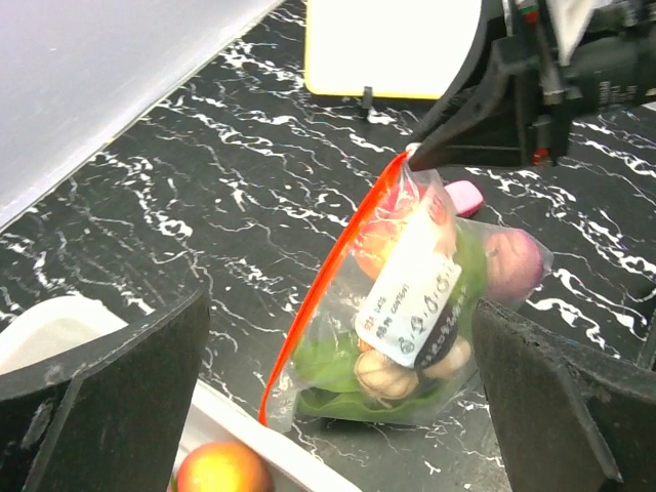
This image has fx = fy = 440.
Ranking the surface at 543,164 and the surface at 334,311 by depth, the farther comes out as the surface at 334,311.
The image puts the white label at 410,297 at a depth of 31 centimeters.
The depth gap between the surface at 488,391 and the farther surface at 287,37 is 60 centimeters.
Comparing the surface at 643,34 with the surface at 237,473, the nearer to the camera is the surface at 643,34.
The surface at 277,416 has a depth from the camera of 36 centimeters.
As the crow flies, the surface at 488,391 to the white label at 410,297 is 18 centimeters.
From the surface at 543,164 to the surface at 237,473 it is 32 centimeters.
